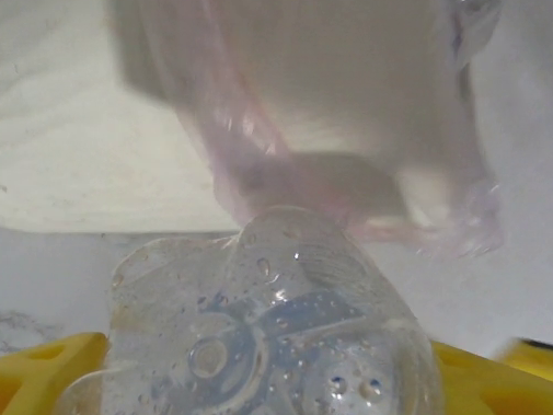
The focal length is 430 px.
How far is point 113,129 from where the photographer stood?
159 millimetres

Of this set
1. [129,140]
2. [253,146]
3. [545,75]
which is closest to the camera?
[253,146]

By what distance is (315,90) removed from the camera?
11.4 centimetres

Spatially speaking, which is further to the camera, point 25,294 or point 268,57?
point 25,294

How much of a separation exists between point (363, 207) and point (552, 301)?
613 mm

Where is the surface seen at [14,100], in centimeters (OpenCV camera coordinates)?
(-10.9, -4.5, 17.3)

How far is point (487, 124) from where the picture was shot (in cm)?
67.7

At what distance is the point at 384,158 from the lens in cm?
12.2

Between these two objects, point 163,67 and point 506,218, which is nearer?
point 163,67

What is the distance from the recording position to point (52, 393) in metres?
0.067

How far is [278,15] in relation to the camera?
106mm

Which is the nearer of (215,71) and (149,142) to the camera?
(215,71)

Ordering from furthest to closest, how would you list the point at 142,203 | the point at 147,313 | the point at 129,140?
the point at 142,203, the point at 129,140, the point at 147,313

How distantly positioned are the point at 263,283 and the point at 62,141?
138mm

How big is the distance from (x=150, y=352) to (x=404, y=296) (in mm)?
691

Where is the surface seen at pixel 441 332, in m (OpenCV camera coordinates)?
(0.260, 0.198, 0.685)

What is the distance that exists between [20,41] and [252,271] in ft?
0.459

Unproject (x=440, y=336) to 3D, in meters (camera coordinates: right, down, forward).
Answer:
(0.259, 0.205, 0.685)

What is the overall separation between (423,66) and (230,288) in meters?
0.067

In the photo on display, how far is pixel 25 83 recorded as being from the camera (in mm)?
165

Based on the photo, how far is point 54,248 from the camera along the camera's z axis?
1.077 ft

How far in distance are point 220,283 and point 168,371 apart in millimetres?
18

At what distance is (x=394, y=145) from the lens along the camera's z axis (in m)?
0.118
